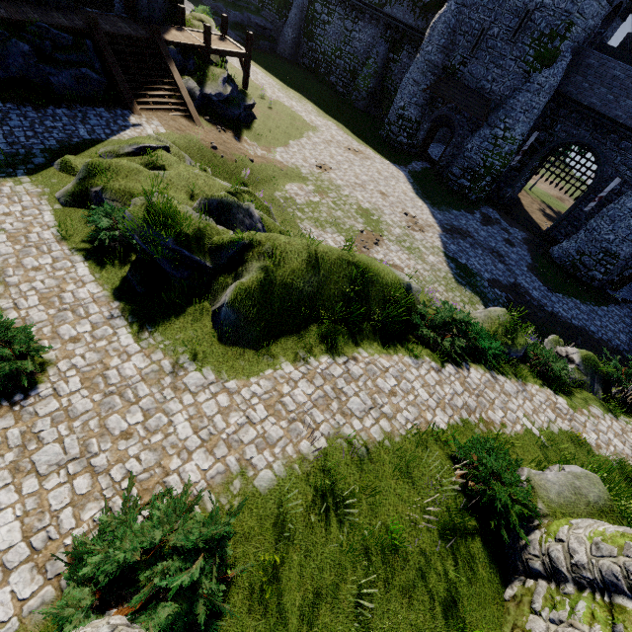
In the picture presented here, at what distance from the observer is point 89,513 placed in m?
5.27

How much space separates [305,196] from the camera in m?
19.3

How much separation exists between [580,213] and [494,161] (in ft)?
27.5

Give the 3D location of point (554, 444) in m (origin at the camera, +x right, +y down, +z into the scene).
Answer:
(7.45, 4.03, 9.88)

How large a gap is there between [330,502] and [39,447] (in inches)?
216

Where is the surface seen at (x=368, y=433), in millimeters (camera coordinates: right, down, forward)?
(1255, 2779, 7504)

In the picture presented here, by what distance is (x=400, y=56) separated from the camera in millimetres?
31172

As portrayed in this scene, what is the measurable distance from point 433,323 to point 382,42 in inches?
1362

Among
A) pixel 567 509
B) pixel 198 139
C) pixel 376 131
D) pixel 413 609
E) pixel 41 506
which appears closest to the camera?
pixel 41 506

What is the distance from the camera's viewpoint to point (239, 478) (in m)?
6.18

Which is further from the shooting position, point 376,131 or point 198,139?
point 376,131

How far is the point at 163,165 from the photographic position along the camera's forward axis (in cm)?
1302

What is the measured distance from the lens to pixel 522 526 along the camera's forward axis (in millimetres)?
7148

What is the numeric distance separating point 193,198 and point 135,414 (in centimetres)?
841

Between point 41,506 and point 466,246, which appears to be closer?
point 41,506

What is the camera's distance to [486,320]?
13.1 metres

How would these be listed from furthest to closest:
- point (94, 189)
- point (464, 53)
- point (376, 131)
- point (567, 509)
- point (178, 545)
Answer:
point (376, 131), point (464, 53), point (94, 189), point (567, 509), point (178, 545)

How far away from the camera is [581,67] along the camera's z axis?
22672 mm

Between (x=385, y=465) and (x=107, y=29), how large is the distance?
23513mm

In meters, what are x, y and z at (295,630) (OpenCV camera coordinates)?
(-0.32, 5.00, 5.02)

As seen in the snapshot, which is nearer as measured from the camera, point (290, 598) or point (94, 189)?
point (290, 598)

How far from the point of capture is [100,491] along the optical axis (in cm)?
552

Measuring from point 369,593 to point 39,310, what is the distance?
934cm
